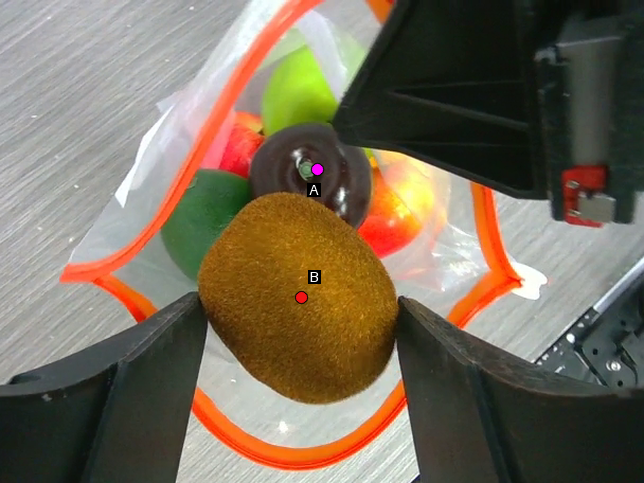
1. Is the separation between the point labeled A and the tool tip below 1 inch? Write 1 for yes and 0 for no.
0
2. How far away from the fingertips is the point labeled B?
About 1 inch.
